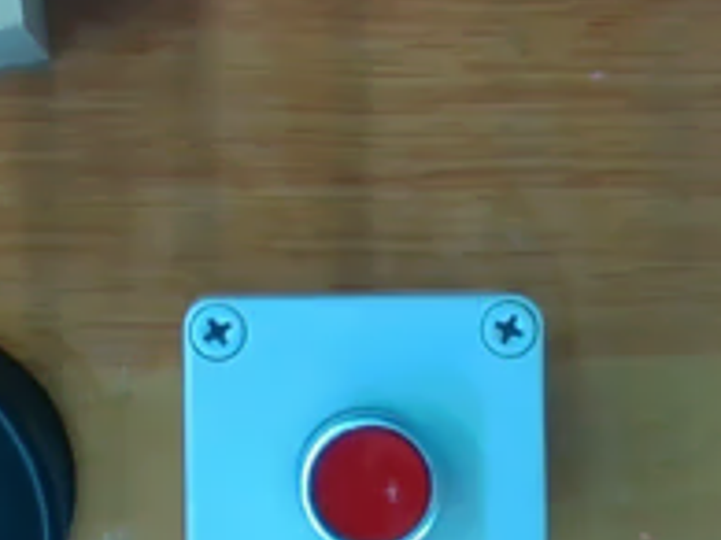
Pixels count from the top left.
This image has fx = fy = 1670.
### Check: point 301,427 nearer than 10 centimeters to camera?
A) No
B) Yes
A

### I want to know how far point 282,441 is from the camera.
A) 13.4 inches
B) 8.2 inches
A

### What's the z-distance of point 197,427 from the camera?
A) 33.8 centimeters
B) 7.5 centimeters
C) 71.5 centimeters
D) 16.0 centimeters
A

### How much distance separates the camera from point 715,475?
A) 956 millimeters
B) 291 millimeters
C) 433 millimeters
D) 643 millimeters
C

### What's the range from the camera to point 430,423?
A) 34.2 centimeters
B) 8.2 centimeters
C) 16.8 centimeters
A

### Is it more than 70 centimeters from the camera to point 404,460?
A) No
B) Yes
A

